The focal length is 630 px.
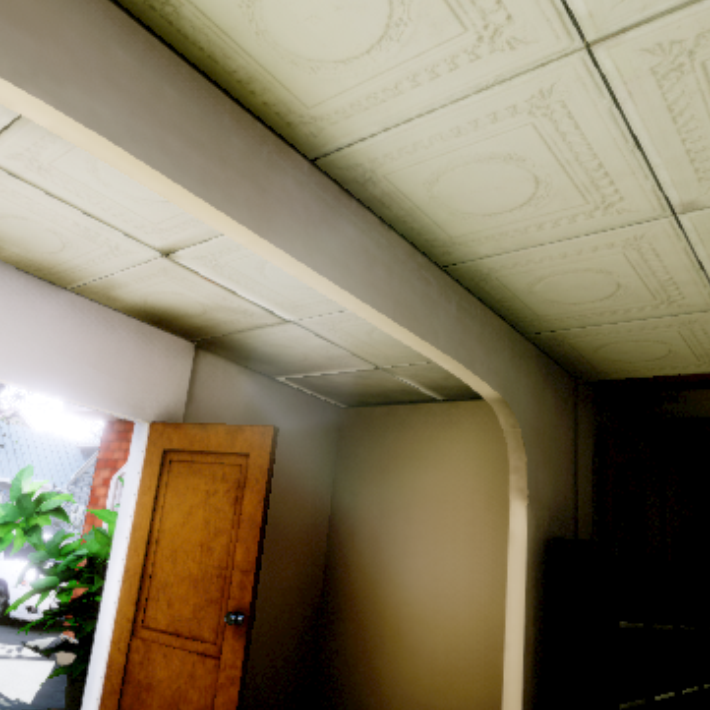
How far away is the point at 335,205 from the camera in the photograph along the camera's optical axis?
2.49 m

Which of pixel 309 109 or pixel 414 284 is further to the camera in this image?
pixel 414 284

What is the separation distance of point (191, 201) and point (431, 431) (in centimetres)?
374

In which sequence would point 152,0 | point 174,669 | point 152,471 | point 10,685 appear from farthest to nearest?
point 10,685, point 152,471, point 174,669, point 152,0

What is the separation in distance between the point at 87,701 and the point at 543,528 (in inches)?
117

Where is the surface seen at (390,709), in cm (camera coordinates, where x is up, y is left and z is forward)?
(-269, -24, 474)

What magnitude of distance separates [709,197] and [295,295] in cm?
187

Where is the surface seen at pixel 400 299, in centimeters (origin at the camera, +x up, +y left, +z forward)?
(23, -17, 281)

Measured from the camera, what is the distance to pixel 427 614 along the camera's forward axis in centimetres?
483

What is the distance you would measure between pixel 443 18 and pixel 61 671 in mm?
4471

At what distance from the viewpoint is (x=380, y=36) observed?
1837mm

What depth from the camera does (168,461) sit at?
154 inches

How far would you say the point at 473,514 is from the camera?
16.0 feet

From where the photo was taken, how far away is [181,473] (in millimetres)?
3855

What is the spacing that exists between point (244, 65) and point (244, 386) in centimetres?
322

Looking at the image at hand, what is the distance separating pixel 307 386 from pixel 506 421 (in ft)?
6.65

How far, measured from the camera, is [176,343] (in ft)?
14.2

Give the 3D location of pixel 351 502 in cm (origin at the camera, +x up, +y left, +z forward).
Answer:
(-130, 7, 552)

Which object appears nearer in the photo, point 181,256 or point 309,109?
point 309,109

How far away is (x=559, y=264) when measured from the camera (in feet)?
10.1

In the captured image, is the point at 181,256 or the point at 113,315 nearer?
the point at 181,256

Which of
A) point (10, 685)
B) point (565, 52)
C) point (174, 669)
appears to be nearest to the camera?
point (565, 52)

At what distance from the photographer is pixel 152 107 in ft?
5.86
